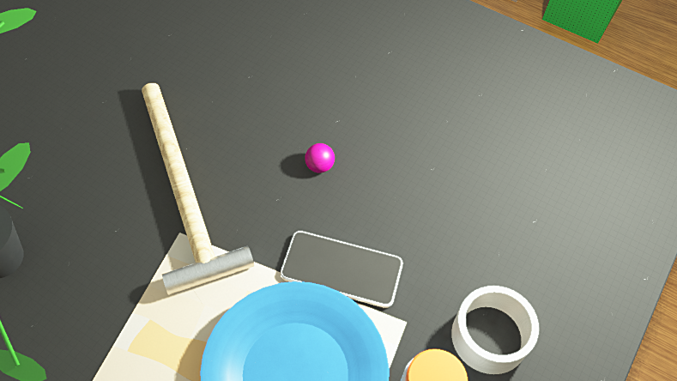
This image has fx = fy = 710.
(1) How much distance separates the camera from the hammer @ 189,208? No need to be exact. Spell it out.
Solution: Ninety centimetres.
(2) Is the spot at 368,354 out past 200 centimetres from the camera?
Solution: No.
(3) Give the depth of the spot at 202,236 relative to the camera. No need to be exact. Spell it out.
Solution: Eighty-eight centimetres.
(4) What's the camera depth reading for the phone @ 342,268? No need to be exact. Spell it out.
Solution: Eighty-eight centimetres.
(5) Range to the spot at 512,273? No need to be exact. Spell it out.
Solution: Ninety centimetres.
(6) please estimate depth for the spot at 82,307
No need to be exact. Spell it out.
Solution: Eighty-five centimetres.
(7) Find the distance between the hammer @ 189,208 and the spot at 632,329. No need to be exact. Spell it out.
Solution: Fifty-seven centimetres.
